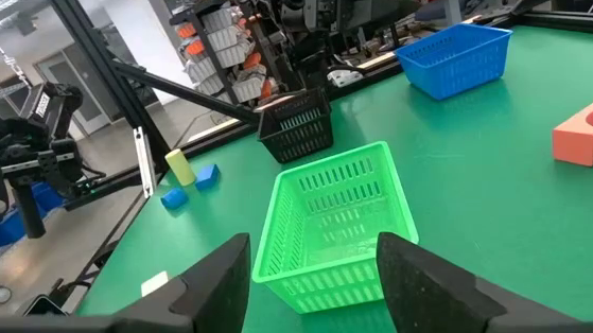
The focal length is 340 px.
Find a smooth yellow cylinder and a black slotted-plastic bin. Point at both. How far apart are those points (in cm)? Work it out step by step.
Smooth yellow cylinder: at (175, 158), depth: about 57.1 cm
Black slotted-plastic bin: at (291, 138), depth: about 47.1 cm
Offset across the image: about 19.0 cm
Depth offset = 57.1 - 47.1 = 10.0 cm
Distance = sqrt(offset across the image^2 + depth offset^2) = sqrt(19.0^2 + 10.0^2) = 21.5 cm
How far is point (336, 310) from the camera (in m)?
0.254
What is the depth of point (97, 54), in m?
0.621
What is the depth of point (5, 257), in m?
3.037
